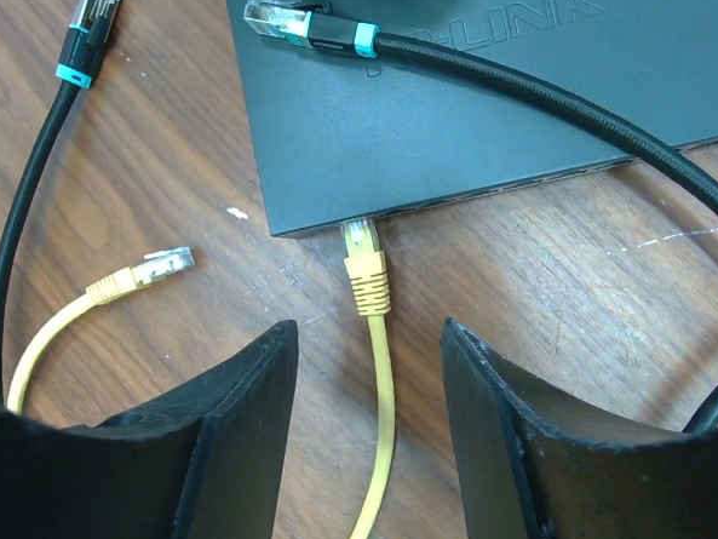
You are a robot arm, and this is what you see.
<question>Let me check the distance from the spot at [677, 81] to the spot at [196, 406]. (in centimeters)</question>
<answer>about 15.6 centimeters</answer>
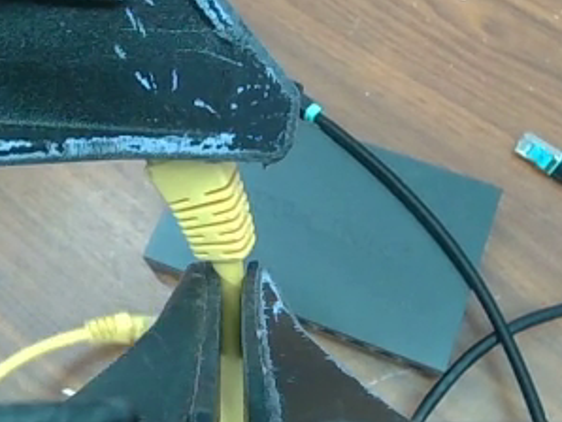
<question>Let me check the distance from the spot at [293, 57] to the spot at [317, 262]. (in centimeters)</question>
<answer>about 13.6 centimeters</answer>
